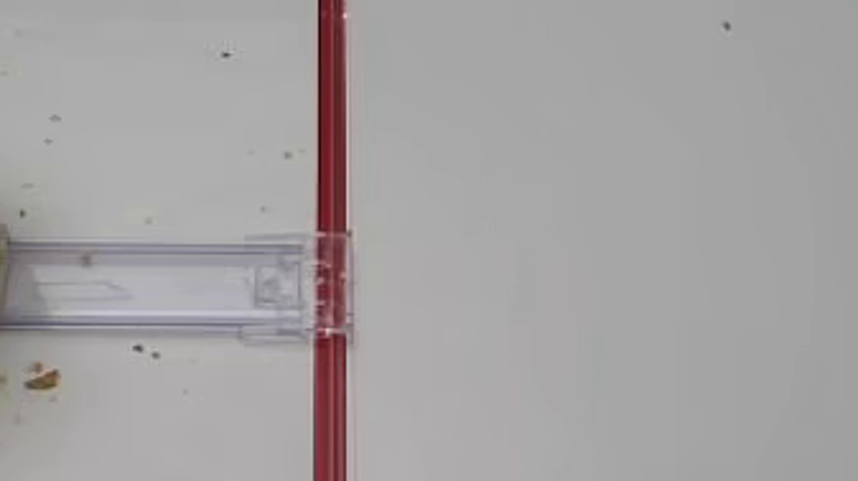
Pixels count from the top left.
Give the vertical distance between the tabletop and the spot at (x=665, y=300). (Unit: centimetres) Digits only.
0.0
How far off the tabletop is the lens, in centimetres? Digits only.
33.6
